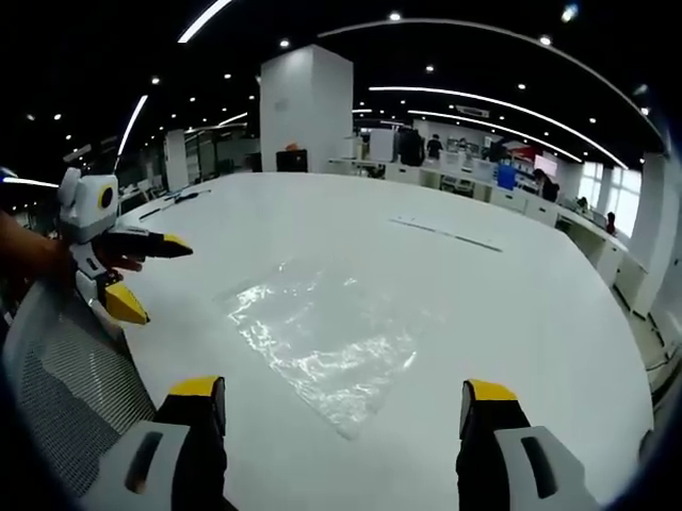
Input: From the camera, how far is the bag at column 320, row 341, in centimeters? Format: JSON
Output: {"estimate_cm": 23.1}
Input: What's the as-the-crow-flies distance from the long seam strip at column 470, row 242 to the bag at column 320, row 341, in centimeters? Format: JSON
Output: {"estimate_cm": 43.2}
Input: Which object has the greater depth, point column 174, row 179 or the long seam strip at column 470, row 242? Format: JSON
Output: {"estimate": "point column 174, row 179"}
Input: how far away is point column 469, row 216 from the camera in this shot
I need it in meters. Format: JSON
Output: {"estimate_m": 0.654}
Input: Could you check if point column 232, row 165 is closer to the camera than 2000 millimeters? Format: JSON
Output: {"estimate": false}
